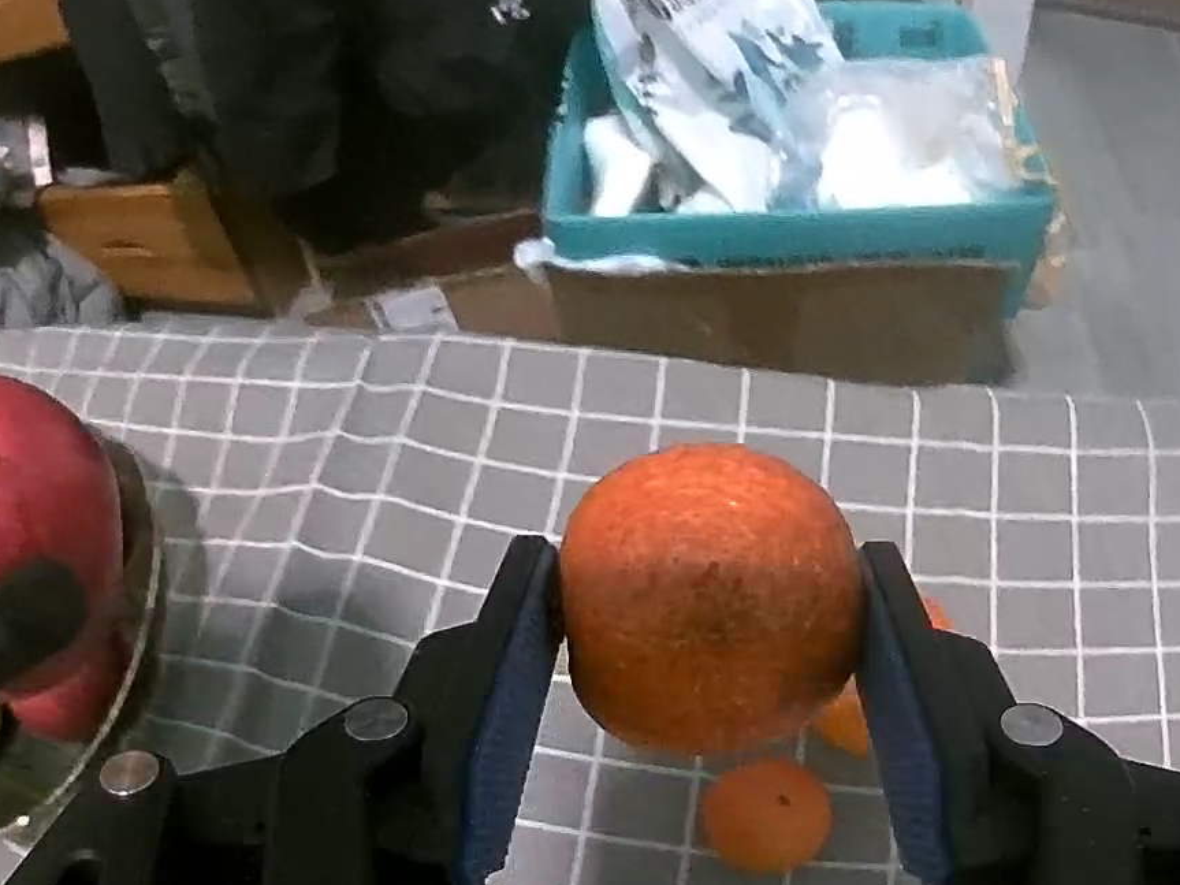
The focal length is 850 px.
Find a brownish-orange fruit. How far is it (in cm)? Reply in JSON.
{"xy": [708, 565], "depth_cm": 9.7}
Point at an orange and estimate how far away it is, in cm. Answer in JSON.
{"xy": [770, 818], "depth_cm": 26.5}
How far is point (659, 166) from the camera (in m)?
0.627
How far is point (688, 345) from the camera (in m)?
0.630
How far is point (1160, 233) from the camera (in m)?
1.057
